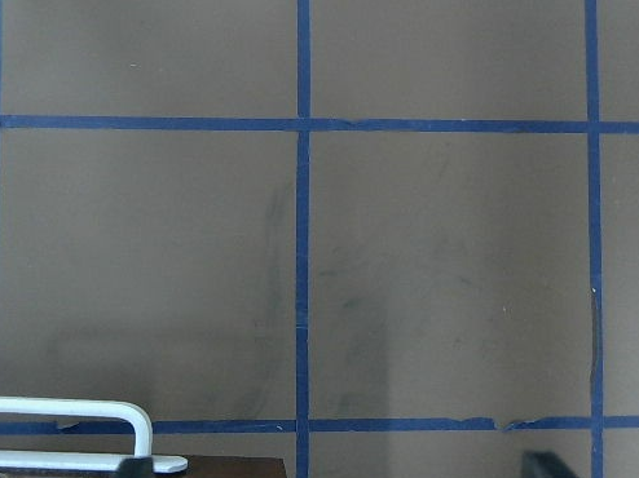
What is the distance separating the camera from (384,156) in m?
0.49

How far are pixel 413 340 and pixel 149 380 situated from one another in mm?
212

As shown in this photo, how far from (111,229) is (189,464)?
0.673 feet

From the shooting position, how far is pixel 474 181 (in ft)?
1.62

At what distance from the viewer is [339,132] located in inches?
19.07

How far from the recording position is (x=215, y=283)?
47.2cm

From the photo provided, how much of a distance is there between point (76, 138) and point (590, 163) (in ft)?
1.36

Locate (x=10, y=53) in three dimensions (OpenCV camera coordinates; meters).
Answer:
(-0.244, -0.147, 0.463)

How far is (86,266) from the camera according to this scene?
463 millimetres

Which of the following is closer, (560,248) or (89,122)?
(89,122)

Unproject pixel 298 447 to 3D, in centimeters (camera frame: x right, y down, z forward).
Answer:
(-1.7, 16.6, 47.3)

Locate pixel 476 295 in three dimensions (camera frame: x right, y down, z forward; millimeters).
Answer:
(127, 46, 490)

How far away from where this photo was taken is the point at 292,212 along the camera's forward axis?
479 mm

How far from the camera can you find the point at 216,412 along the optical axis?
1.538 feet

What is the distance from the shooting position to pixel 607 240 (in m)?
0.50

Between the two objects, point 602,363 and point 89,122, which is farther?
point 602,363

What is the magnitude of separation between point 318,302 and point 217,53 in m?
0.22

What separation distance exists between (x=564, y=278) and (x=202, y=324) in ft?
0.97

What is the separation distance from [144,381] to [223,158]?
0.19 m

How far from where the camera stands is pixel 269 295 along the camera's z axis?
475 mm
